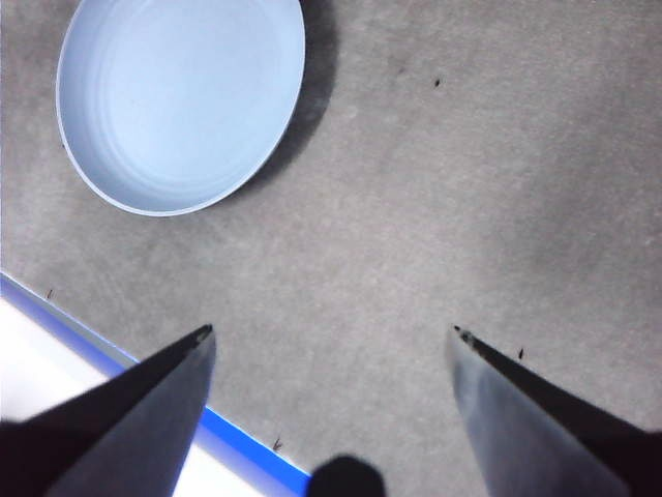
Prompt: Distance and direction, both horizontal and vertical, from the gripper's aim to the plate at (178,90), in cm? Roughly is fine. Digits only. Positive means left and up.
Response: [12, 6]

Prompt: If the end effector travels 37 centimeters straight along where it's pointed, does it stop short of the plate at (178,90)? True or false?
Response: False

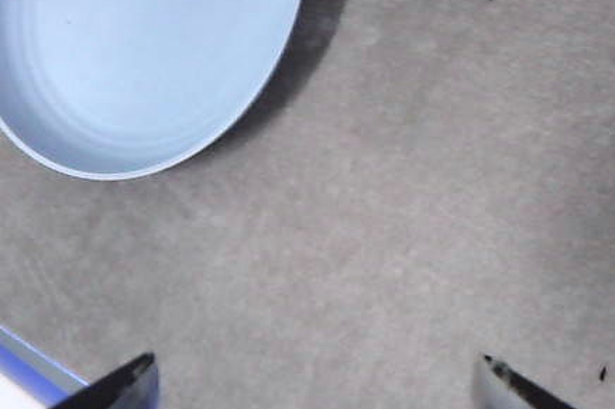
Prompt: Distance and direction, both horizontal and vertical, from the gripper's aim to the plate at (126,31), in cm? Roughly is fine. Digits only. Use signs: + is left and up.
Response: [11, 6]

Prompt: If the end effector travels 50 centimeters straight along where it's pointed, does it stop short of the plate at (126,31)? True or false?
Response: False

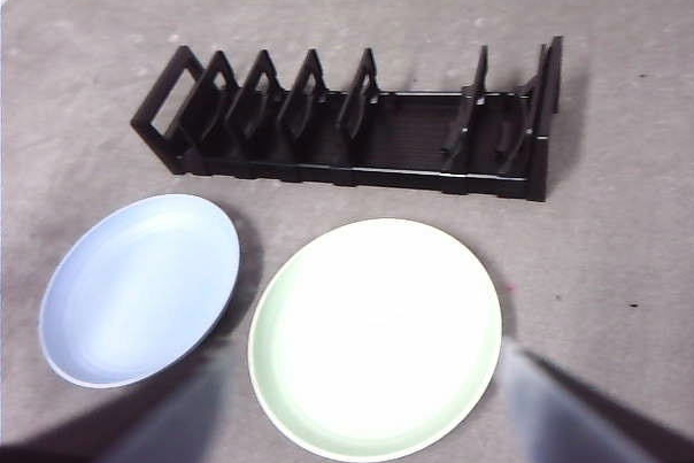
Prompt: If the end effector travels 16 centimeters straight along where it's pointed, does it stop short of the plate at (374,350)? True or false?
Response: True

